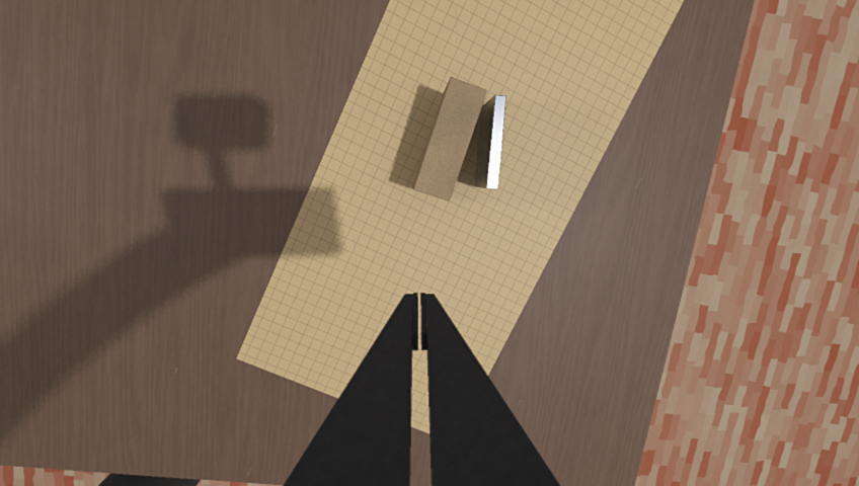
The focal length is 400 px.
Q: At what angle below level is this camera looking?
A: ~80 deg.
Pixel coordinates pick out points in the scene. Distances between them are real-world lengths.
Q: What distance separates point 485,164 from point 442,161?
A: ~2 in.
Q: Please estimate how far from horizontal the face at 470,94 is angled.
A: ~0 deg.
